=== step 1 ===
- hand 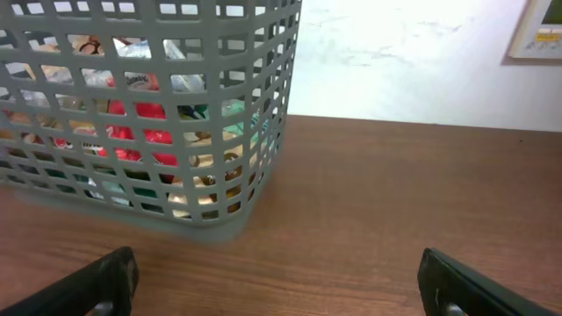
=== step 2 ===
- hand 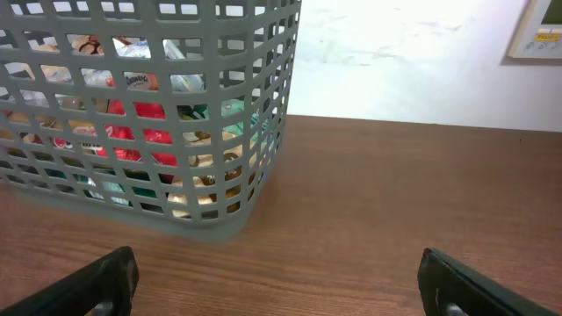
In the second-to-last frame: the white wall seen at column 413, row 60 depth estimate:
54.1 cm
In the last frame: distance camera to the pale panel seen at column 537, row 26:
48.4 cm
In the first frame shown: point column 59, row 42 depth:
18.4 cm
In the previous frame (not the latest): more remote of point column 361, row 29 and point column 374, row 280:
Point column 361, row 29
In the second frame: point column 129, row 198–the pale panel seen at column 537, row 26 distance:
67.7 cm
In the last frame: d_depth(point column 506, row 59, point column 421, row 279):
42.6 cm
